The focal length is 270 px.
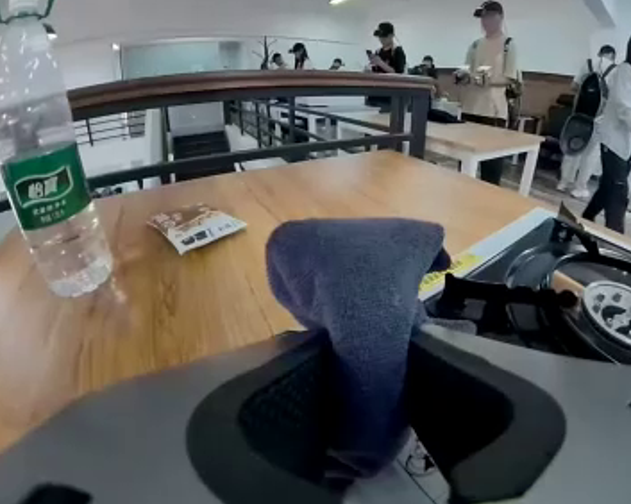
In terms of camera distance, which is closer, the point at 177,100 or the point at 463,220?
the point at 463,220

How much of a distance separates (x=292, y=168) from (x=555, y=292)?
1.970 feet

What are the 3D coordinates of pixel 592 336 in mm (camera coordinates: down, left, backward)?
(59, -154, -109)

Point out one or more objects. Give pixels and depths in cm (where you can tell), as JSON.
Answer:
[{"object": "clear water bottle", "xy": [43, 170]}, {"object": "small flat packet", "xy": [193, 226], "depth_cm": 37.2}]

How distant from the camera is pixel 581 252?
162 mm

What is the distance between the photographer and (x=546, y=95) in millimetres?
2644

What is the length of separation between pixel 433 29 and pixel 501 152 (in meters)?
4.438

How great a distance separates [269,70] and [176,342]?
0.696 m

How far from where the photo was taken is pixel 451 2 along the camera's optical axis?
2.943 metres

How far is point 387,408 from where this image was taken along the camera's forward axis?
0.087 m

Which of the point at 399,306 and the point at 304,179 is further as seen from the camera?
the point at 304,179

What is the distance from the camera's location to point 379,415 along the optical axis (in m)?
0.087

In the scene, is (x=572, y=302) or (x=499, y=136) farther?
(x=499, y=136)

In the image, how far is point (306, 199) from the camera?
1.609 feet

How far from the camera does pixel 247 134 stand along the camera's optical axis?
4171 millimetres

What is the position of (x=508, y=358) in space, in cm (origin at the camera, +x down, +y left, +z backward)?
(3.2, -5.2, -6.4)

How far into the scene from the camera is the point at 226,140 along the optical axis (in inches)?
216.97

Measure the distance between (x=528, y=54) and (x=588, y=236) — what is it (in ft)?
15.287
